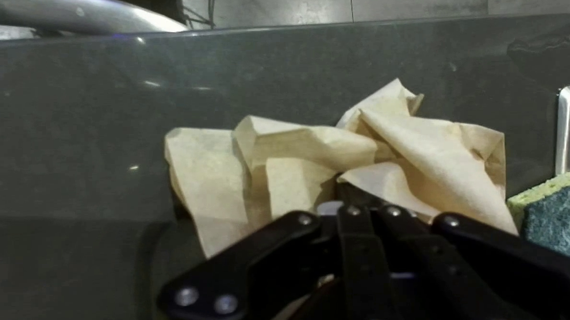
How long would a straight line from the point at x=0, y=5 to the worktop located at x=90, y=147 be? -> 12.0 cm.
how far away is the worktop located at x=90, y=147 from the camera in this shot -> 14.5 cm.
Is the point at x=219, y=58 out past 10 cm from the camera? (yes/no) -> Yes.
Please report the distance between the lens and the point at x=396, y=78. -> 19.4 cm.
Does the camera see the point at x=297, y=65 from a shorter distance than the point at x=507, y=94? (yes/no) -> Yes.
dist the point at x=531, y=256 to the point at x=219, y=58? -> 13.8 cm.
